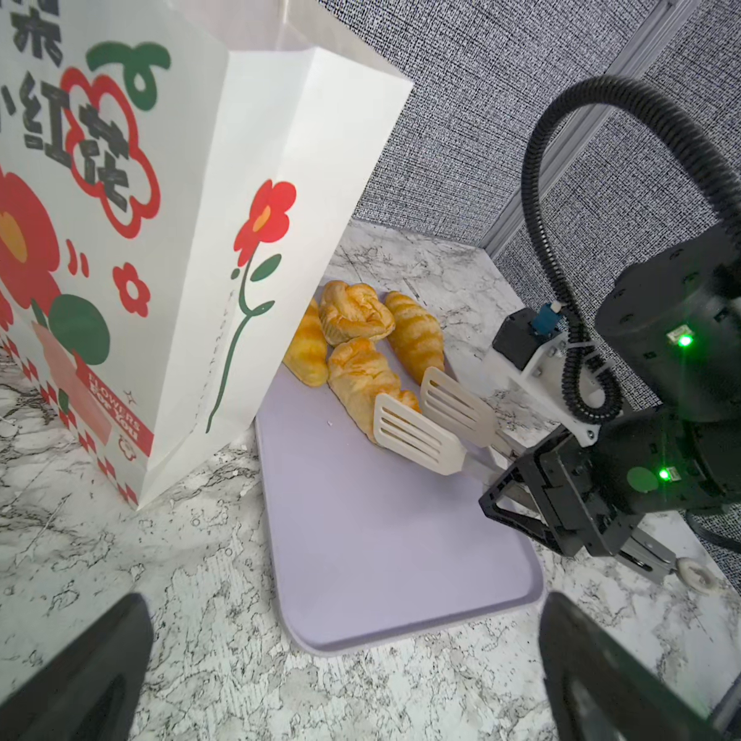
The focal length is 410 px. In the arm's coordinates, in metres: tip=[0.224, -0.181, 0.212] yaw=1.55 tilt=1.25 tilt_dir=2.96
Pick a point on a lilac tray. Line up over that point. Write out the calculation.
Lilac tray: at (372, 526)
Going straight down, the gripper lands at: (177, 723)
Error right in the picture ≈ 0.130 m
Error up in the picture ≈ 0.131 m
Picture right, in the arm's axes = (cos(yaw), sin(yaw)) = (cos(1.55), sin(1.55)) = (0.021, 1.000)
Picture up, in the arm's axes = (-sin(yaw), cos(yaw)) = (-1.000, 0.021)
Move = error right × picture right + error up × picture up = 0.130 × (0.021, 1.000) + 0.131 × (-1.000, 0.021) = (-0.128, 0.133) m
Target = tip + move = (0.224, -0.181) + (-0.128, 0.133) = (0.096, -0.048) m
Distance to move = √((-0.128)² + 0.133²) = 0.185 m
Already lined up (within 0.02 m)? 0.185 ≥ 0.02, so no
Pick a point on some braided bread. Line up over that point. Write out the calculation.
Braided bread: at (355, 376)
Going straight down, the gripper lands at: (177, 723)
Error right in the picture ≈ 0.096 m
Error up in the picture ≈ 0.246 m
Picture right, in the arm's axes = (cos(yaw), sin(yaw)) = (cos(1.55), sin(1.55)) = (0.021, 1.000)
Picture up, in the arm's axes = (-sin(yaw), cos(yaw)) = (-1.000, 0.021)
Move = error right × picture right + error up × picture up = 0.096 × (0.021, 1.000) + 0.246 × (-1.000, 0.021) = (-0.244, 0.101) m
Target = tip + move = (0.224, -0.181) + (-0.244, 0.101) = (-0.020, -0.080) m
Distance to move = √((-0.244)² + 0.101²) = 0.264 m
Already lined up (within 0.02 m)? 0.264 ≥ 0.02, so no
